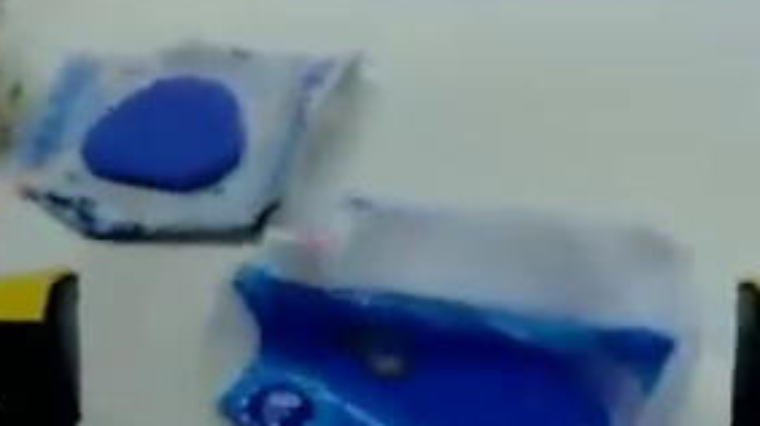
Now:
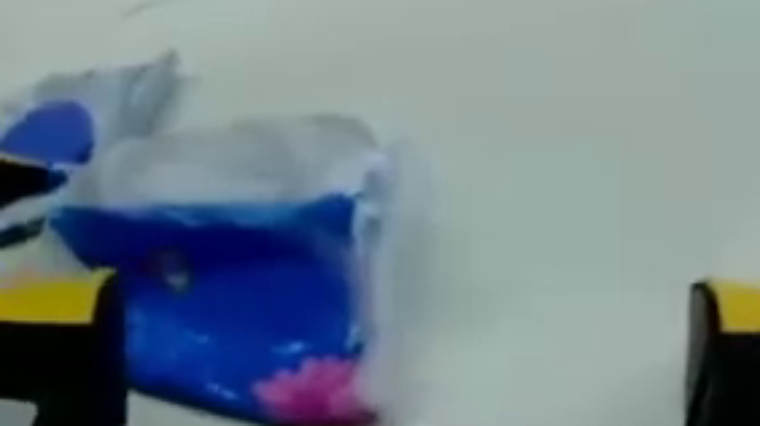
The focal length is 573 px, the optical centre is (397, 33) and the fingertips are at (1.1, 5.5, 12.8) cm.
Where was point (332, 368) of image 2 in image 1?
out of view
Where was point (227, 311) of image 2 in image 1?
[454, 411]
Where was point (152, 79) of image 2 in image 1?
[334, 83]
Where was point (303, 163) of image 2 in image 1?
[597, 278]
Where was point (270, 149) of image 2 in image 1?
[556, 255]
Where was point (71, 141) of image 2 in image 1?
[218, 134]
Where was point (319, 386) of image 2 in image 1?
out of view
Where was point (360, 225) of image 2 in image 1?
[661, 361]
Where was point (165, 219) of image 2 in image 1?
[406, 312]
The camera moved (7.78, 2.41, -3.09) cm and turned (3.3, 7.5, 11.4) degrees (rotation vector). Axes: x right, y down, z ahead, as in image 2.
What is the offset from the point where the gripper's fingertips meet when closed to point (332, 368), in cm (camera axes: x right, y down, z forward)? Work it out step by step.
Match in image 1: out of view, so can't triangulate
Depth by eye ≈ 14.0 cm
Right of the camera ≈ -1.8 cm
Down from the camera ≈ 9.4 cm
Offset = (right, down, depth) - fingertips = (-1.8, 9.4, 14.0) - (1.1, 5.5, 12.8) = (-2.9, 3.9, 1.2) cm
Is that point where the fingertips would close? no
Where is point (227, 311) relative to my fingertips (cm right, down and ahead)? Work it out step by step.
Match in image 1: (454, 411)
Lens distortion: too large to triangulate
Depth by eye ≈ 16.7 cm
Right of the camera ≈ -5.6 cm
Down from the camera ≈ 9.2 cm
Offset = (right, down, depth) - fingertips = (-5.6, 9.2, 16.7) - (1.1, 5.5, 12.8) = (-6.7, 3.7, 3.9) cm
Is that point where the fingertips would close? no
